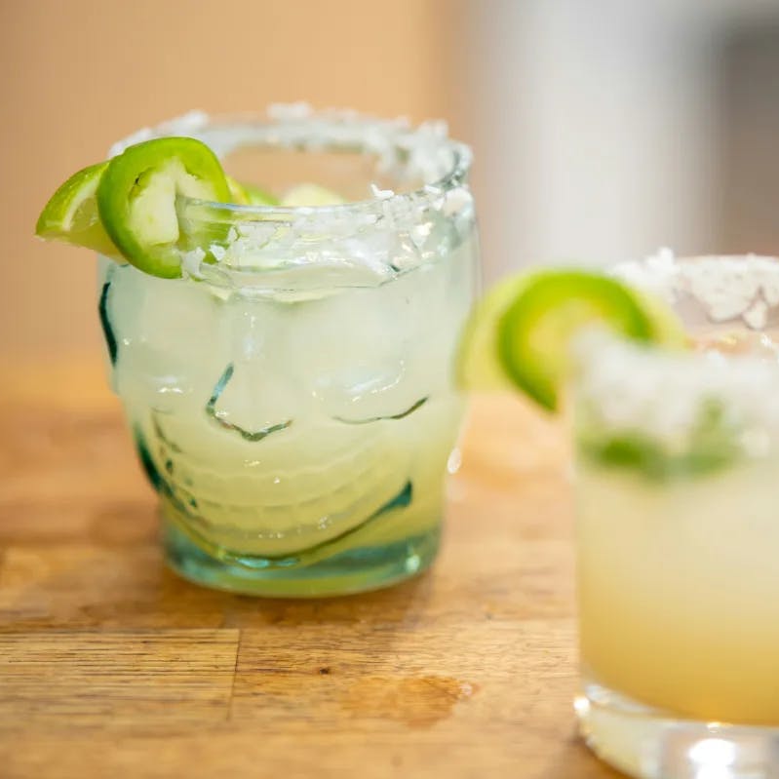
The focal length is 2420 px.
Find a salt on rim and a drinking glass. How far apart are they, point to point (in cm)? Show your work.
Salt on rim: at (331, 222), depth ≈ 58.5 cm
Drinking glass: at (302, 356), depth ≈ 59.1 cm
Offset across the image ≈ 3.3 cm
Depth offset = 59.1 − 58.5 = 0.6 cm
Straight-line distance = √(offset across the image² + depth offset²) = √(3.3² + 0.6²) = 3.4 cm
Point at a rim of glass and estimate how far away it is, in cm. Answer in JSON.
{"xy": [759, 374], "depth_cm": 49.1}
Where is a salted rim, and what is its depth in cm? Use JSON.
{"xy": [317, 135], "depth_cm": 65.7}
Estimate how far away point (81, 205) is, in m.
0.581
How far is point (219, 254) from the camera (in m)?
0.585
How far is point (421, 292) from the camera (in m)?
0.604
